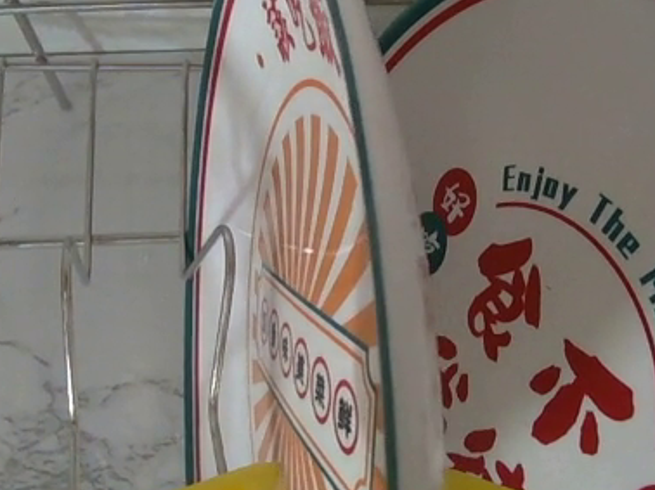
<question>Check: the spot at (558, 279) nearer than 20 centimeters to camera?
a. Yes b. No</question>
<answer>a</answer>
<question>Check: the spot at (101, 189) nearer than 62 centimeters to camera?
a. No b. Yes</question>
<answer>b</answer>
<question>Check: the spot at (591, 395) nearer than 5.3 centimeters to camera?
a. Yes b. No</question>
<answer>b</answer>
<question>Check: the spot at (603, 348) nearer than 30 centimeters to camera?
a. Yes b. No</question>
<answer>a</answer>
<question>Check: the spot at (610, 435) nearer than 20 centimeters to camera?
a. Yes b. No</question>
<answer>a</answer>
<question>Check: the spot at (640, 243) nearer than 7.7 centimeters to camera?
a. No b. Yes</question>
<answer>a</answer>
